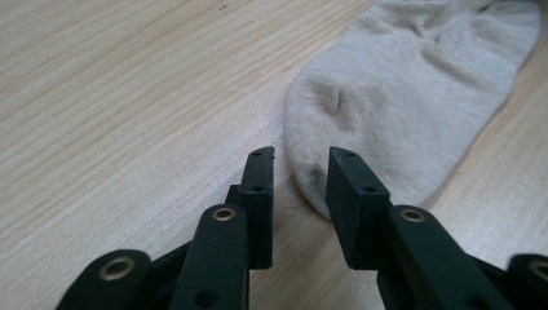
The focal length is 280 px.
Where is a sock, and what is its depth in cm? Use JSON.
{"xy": [396, 97], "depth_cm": 11.1}
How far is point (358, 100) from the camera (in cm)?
11.0
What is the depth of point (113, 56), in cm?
15.1
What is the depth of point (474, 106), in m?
0.115
